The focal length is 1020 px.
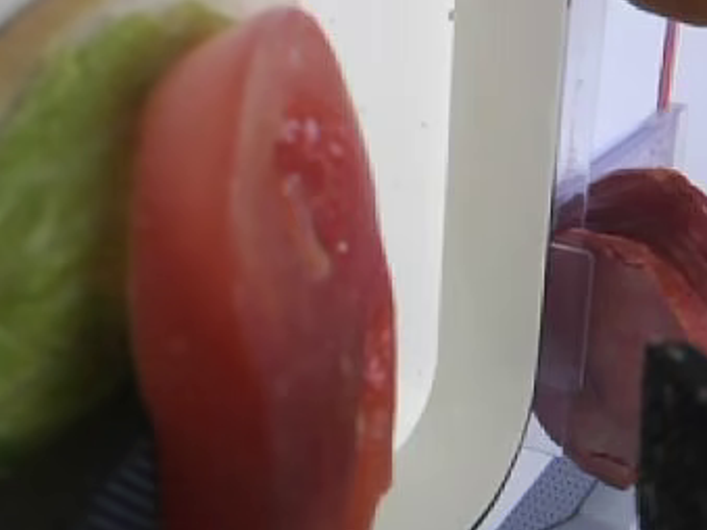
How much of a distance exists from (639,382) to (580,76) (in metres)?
0.079

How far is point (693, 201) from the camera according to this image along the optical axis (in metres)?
0.277

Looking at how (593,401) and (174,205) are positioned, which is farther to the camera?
(593,401)

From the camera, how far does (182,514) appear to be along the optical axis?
0.108m

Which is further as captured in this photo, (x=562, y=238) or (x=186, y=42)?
(x=562, y=238)

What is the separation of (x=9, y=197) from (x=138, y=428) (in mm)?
26

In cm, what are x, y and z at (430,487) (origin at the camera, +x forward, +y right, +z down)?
(24.8, 1.9, 5.3)

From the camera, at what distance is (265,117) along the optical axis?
10.7 cm

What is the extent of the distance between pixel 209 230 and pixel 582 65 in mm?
151

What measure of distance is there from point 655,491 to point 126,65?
78mm

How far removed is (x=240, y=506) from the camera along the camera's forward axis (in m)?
0.107

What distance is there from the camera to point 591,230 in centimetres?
26.3

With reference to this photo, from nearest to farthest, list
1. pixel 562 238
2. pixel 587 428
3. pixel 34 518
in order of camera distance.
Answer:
pixel 34 518 → pixel 562 238 → pixel 587 428

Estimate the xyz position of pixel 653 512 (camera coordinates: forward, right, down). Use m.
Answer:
(0.119, 0.035, 0.028)

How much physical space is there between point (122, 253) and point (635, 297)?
0.169 meters

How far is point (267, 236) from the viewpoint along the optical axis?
0.106 meters

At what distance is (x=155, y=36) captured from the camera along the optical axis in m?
0.122

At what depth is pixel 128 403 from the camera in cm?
10.4

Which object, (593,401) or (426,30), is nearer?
(426,30)

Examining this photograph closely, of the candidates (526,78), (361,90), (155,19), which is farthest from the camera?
(526,78)

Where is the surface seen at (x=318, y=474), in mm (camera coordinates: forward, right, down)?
(117, -4, 23)

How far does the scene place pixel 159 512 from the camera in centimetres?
10.5

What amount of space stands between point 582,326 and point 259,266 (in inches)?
6.75
